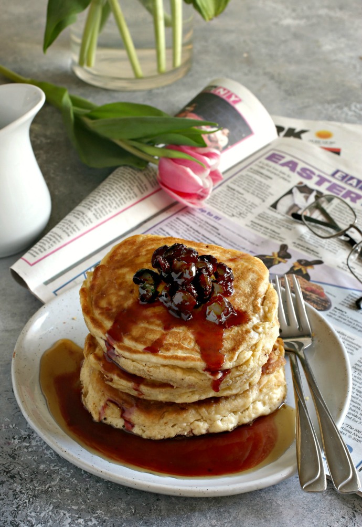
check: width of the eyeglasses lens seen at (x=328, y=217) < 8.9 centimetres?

Yes

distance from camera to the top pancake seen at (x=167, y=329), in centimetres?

49.7 centimetres

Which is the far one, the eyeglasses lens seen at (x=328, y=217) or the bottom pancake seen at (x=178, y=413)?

The eyeglasses lens

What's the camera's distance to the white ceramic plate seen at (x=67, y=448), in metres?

0.492 metres

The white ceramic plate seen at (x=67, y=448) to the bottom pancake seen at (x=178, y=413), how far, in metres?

0.070 metres

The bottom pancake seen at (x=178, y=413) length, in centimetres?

11.9 centimetres

